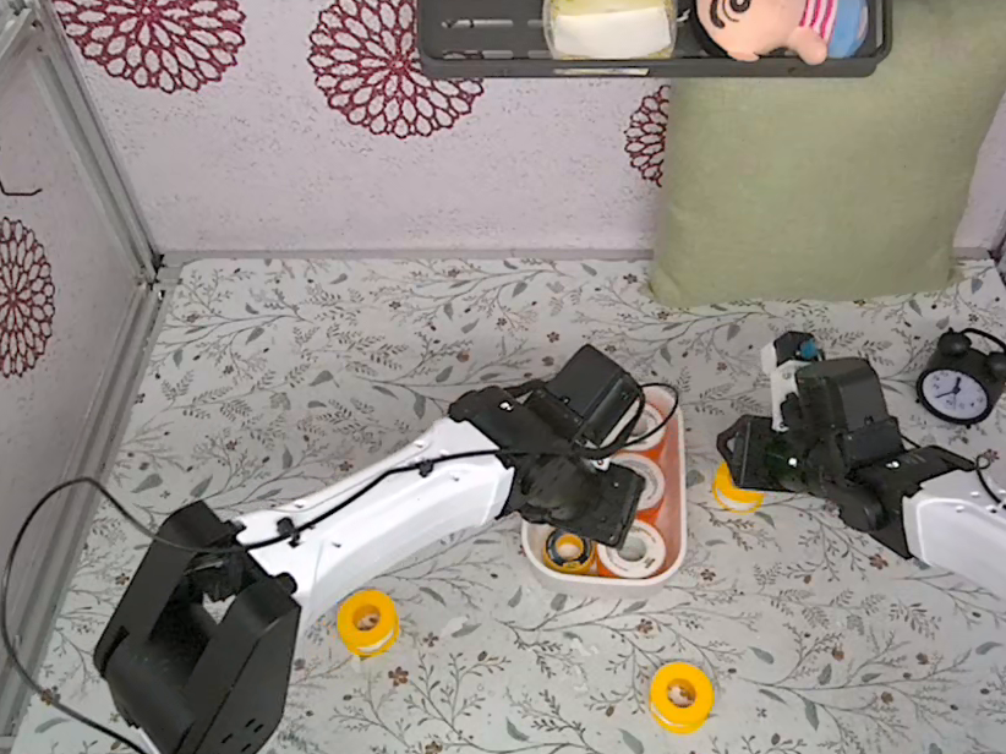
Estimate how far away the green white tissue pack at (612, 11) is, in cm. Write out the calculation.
True span ≈ 13.2 cm
Endpoints: (546, 11), (677, 11)
Apparent span = 677 − 546 = 131 px
Focal length ≈ 910 px
Depth = focal length × true span / apparent span = 910 × 13.2 / 131 = 91.7 cm
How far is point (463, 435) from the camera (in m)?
0.60
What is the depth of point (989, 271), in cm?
123.4
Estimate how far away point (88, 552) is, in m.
0.97
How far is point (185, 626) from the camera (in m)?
0.50
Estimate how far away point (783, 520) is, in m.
0.99
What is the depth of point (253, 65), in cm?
106.4
